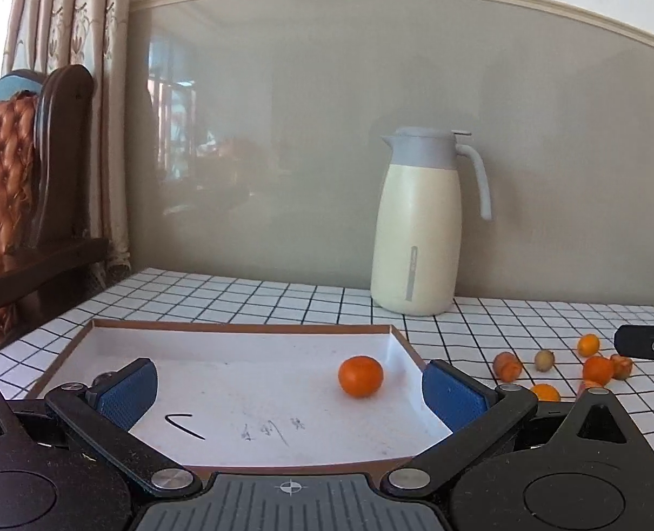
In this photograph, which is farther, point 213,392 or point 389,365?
point 389,365

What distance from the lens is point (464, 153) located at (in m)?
0.551

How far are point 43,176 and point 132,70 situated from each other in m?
0.284

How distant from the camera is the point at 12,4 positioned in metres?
0.556

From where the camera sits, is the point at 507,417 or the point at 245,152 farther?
the point at 245,152

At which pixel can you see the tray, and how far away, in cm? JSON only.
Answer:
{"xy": [238, 331], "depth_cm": 40.9}

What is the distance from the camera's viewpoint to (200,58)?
0.660 meters

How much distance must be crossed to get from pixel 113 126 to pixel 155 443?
2.044ft

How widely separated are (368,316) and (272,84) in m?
0.430

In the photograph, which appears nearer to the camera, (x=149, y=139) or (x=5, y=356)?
(x=5, y=356)

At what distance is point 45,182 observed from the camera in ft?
1.833

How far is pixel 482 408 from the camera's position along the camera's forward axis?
9.9 cm

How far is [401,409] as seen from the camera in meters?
0.353

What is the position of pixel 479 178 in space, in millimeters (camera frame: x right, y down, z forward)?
(223, -125, 551)

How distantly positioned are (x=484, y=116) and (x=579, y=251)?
311 mm

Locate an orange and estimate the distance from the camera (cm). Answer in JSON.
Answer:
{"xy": [361, 376], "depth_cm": 35.9}

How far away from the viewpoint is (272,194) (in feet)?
2.327

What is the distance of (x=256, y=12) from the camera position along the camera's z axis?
0.630 meters

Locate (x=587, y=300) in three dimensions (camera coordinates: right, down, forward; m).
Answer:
(0.519, 0.067, 0.682)
